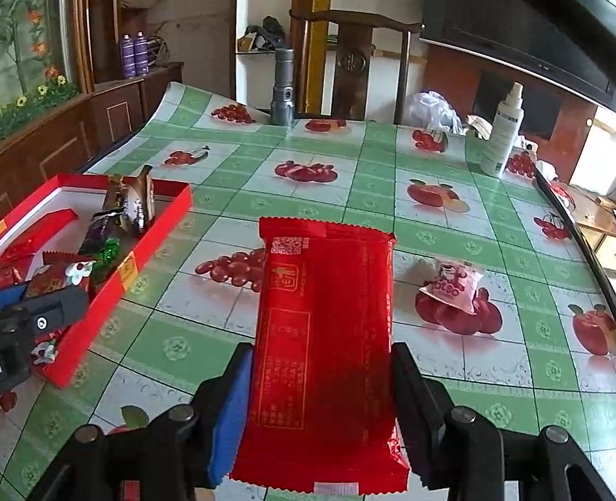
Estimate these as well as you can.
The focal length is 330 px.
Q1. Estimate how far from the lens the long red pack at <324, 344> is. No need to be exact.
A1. 115 mm

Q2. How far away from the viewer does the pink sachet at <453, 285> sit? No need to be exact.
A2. 268 mm

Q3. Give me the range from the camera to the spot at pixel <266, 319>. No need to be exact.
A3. 122 mm

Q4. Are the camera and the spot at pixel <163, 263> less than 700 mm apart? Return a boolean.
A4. true

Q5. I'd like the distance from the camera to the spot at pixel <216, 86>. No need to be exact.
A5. 1588 mm

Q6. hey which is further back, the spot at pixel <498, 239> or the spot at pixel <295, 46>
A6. the spot at pixel <295, 46>

